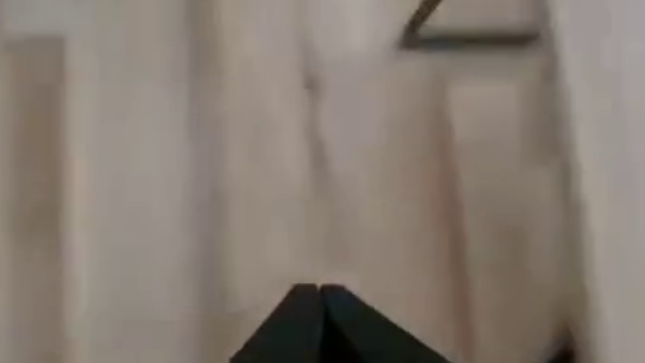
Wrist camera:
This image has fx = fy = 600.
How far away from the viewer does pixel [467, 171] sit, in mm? about 372mm
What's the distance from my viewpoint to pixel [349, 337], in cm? about 8.2cm
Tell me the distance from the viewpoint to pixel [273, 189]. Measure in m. about 0.346m
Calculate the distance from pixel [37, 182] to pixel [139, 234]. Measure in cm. about 6.5cm
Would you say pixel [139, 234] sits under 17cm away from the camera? no
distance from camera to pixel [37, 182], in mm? about 323mm
